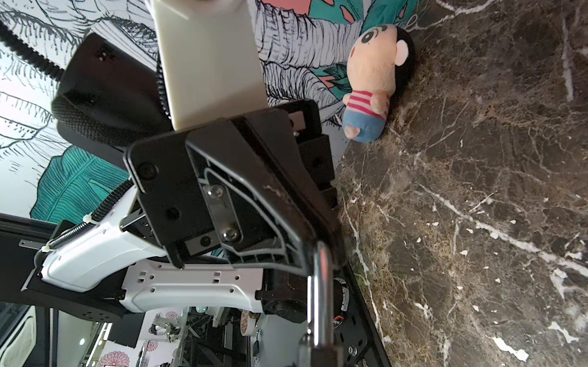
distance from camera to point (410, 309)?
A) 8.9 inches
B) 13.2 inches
B
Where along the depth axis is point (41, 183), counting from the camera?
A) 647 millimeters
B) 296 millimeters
A
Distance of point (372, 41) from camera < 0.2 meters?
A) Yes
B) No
B
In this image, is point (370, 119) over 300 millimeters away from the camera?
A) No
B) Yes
B
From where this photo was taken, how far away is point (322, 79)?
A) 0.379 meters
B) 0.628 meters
B
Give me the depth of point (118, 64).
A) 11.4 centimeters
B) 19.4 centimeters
B
